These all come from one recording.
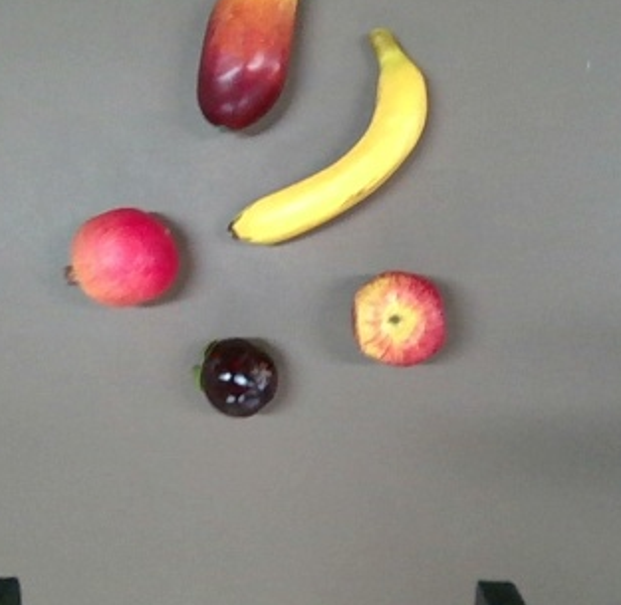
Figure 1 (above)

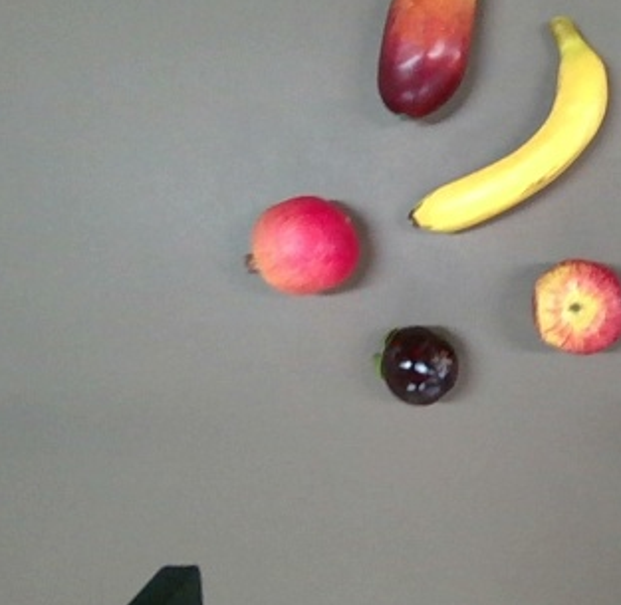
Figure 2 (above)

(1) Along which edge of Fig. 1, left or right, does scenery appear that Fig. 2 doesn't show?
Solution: right
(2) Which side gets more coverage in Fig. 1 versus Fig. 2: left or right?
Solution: right
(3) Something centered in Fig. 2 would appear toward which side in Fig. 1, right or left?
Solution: left
